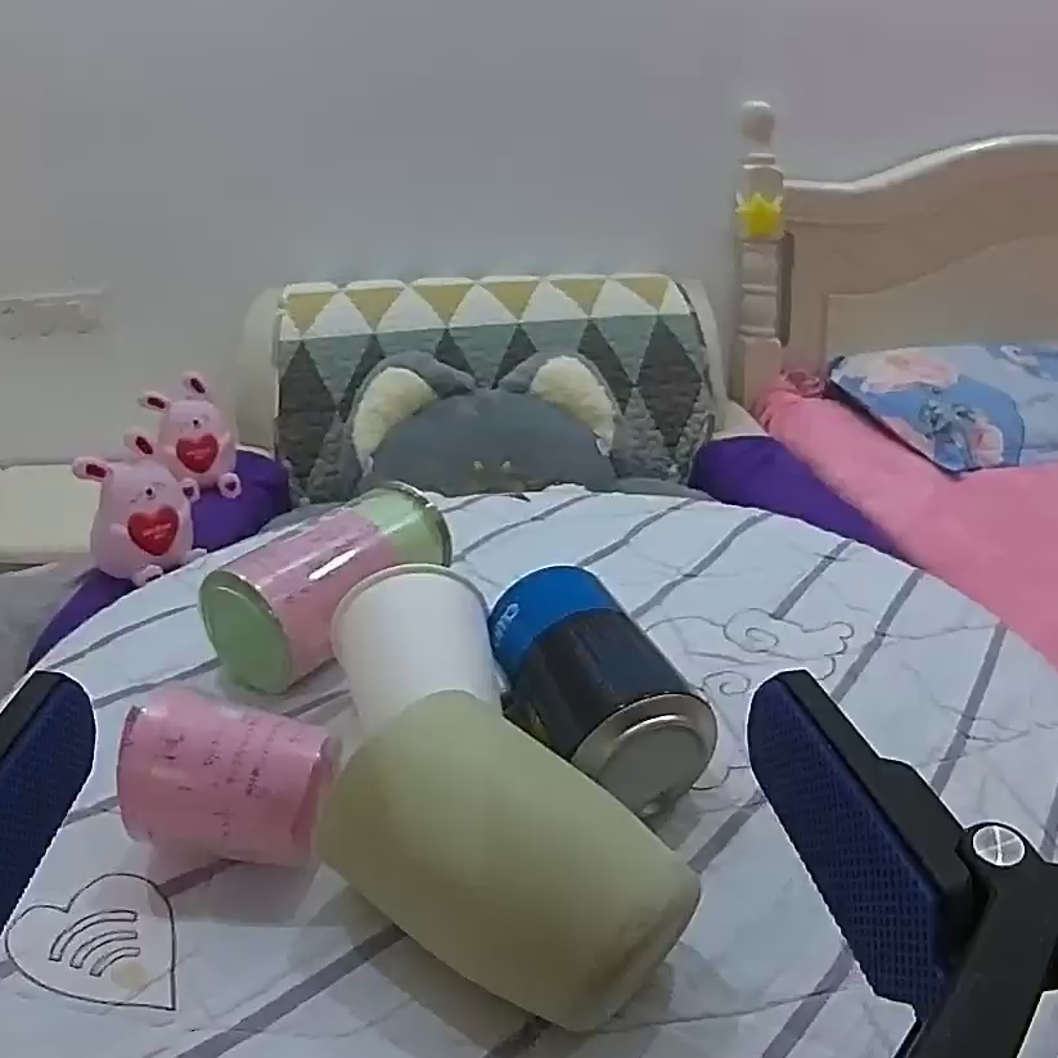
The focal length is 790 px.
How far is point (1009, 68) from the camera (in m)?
1.109
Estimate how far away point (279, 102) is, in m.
1.228
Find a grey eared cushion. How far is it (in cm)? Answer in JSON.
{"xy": [493, 440], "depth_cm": 104.0}
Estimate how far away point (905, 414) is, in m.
1.040
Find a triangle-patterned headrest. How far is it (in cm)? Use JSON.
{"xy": [499, 343], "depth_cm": 117.8}
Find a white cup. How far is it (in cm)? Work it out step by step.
Pixel: (415, 652)
Opposite edges: (336, 659), (485, 626)
Apparent size = sqrt((485 - 336)**2 + (659 - 626)**2) = 153 px
True size ~ 6.5 cm
Depth = focal length * true size / apparent size = 790 * 6.5 / 153 = 33.6 cm
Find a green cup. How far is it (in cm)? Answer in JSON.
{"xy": [512, 870], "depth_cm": 19.2}
